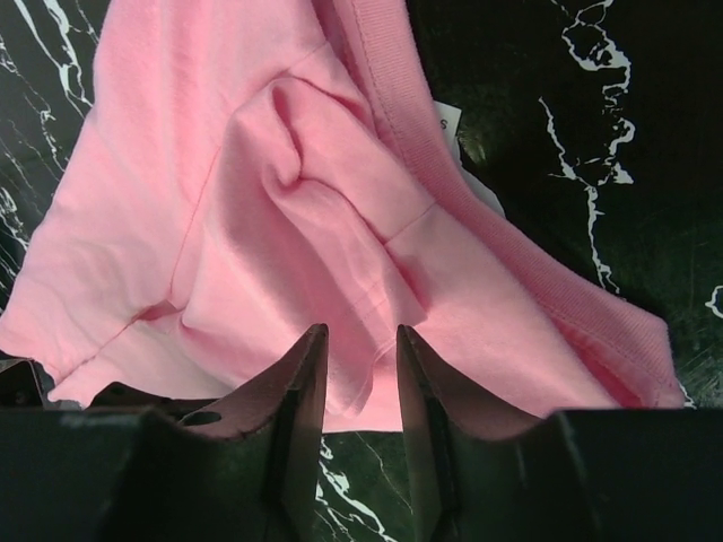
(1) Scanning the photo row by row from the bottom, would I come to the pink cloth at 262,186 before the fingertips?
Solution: no
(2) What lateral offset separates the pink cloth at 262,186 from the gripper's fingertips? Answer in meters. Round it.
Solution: left by 0.04
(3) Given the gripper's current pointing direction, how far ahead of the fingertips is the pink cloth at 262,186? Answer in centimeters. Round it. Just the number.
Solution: 5
